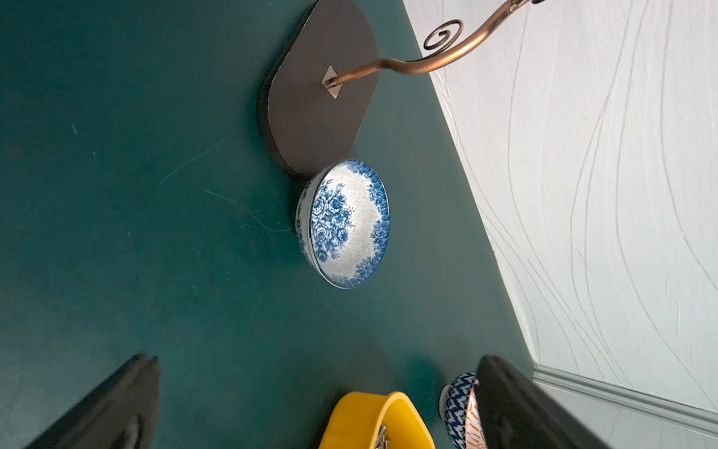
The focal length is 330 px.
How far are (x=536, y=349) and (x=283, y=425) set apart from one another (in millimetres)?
751

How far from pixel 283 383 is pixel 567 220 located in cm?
55.2

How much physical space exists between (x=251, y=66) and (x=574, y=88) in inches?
17.93

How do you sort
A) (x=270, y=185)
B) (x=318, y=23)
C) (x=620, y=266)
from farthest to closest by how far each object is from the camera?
(x=620, y=266), (x=318, y=23), (x=270, y=185)

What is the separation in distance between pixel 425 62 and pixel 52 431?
276 mm

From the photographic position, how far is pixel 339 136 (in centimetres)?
35.3

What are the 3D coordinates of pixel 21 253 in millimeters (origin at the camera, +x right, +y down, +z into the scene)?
(-199, 17, 174)

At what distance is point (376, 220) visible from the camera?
0.360 metres

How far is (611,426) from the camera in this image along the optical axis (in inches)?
31.50

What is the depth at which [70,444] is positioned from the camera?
0.062m

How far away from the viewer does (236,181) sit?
279 millimetres

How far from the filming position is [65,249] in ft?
0.622

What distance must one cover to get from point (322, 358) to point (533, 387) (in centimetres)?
30.0

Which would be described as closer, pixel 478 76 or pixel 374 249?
pixel 374 249

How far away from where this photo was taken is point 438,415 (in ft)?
1.776

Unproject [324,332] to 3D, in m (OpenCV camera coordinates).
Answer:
(-0.039, 0.106, 0.362)

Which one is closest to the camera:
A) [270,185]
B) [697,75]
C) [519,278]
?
[270,185]

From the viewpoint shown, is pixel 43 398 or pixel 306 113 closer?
pixel 43 398

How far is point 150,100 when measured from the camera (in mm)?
223

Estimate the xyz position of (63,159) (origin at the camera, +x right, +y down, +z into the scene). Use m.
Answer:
(-0.189, -0.038, 0.186)

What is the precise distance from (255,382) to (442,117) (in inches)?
18.29

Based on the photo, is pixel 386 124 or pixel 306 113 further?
pixel 386 124

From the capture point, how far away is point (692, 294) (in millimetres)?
622
